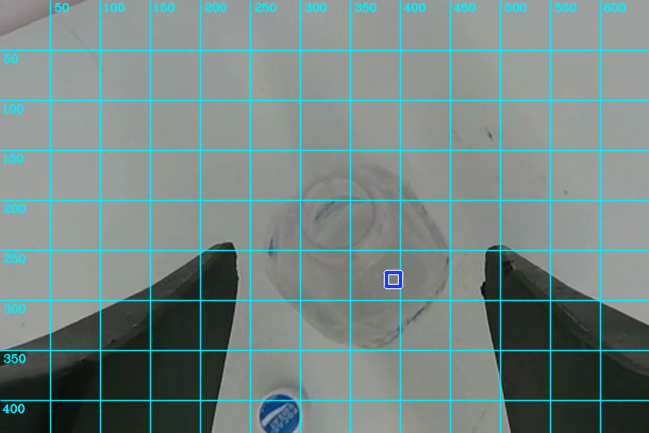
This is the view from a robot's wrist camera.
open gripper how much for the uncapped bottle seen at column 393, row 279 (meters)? 0.108
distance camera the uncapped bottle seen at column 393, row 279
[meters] 0.357
